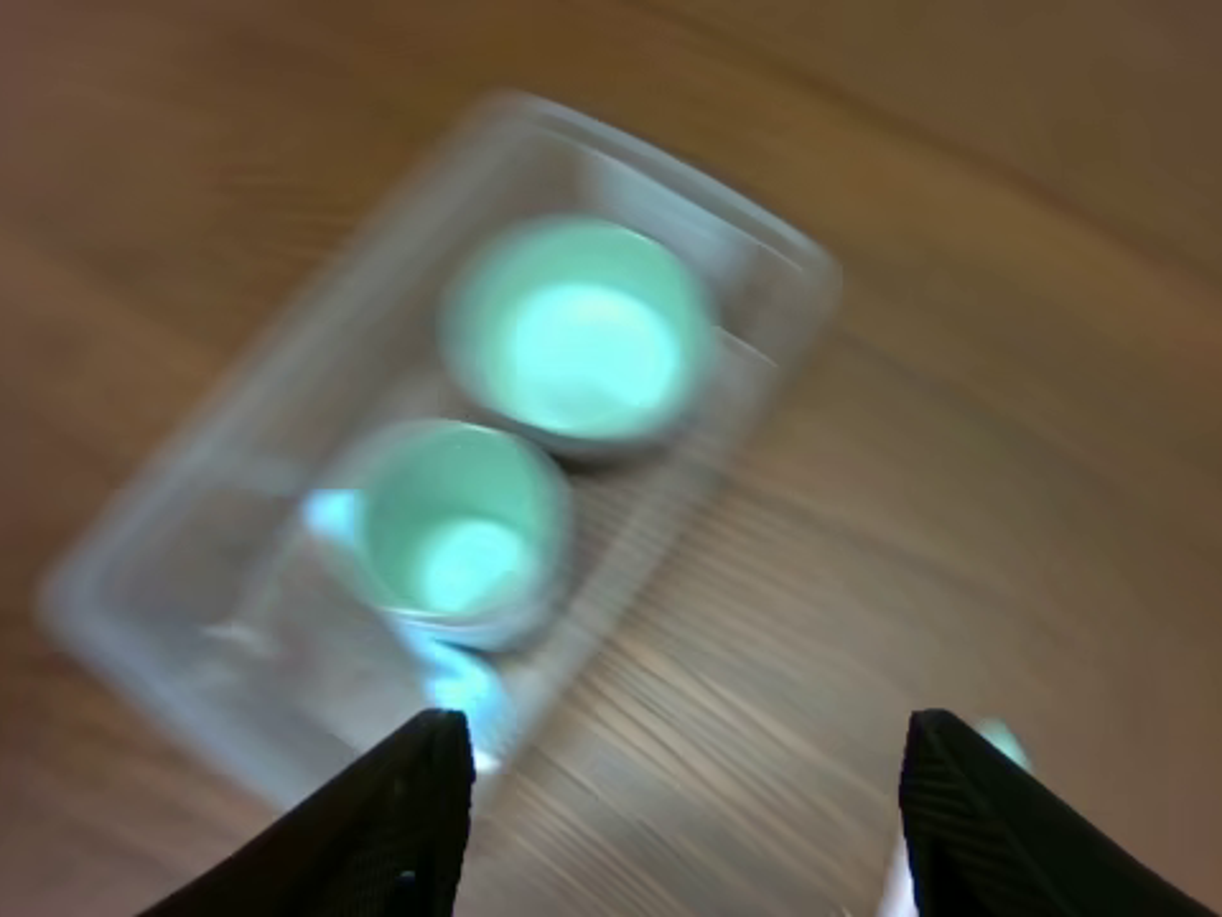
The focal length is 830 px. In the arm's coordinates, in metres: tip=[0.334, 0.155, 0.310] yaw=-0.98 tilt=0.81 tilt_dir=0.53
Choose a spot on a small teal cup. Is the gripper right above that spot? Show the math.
Small teal cup: at (581, 332)
Spot straight below the gripper: (635, 779)
Offset right in the picture ~ -0.034 m
Offset up in the picture ~ 0.231 m
Picture right, in the arm's axes = (cos(yaw), sin(yaw)) = (cos(-0.98), sin(-0.98)) = (0.557, -0.830)
Picture up, in the arm's axes = (-sin(yaw), cos(yaw)) = (0.830, 0.557)
Move = offset right * picture right + offset up * picture up = -0.034 * (0.557, -0.830) + 0.231 * (0.830, 0.557) = (0.173, 0.157) m
Goal = tip + move = (0.334, 0.155) + (0.173, 0.157) = (0.507, 0.312) m
Distance to move = sqrt(0.173**2 + 0.157**2) = 0.234 m
Lined up (within 0.02 m)? 0.234 >= 0.02, so no
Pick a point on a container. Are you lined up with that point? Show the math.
Container: at (202, 607)
Spot straight below the gripper: (635, 779)
Offset right in the picture ~ -0.220 m
Offset up in the picture ~ 0.079 m
Picture right, in the arm's axes = (cos(yaw), sin(yaw)) = (cos(-0.98), sin(-0.98)) = (0.557, -0.830)
Picture up, in the arm's axes = (-sin(yaw), cos(yaw)) = (0.830, 0.557)
Move = offset right * picture right + offset up * picture up = -0.220 * (0.557, -0.830) + 0.079 * (0.830, 0.557) = (-0.057, 0.227) m
Goal = tip + move = (0.334, 0.155) + (-0.057, 0.227) = (0.277, 0.382) m
Distance to move = sqrt((-0.057)**2 + 0.227**2) = 0.234 m
Lined up (within 0.02 m)? 0.234 >= 0.02, so no
